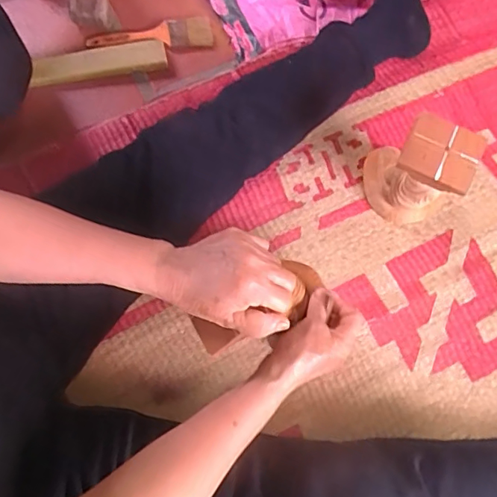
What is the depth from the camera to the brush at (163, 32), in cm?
72.6
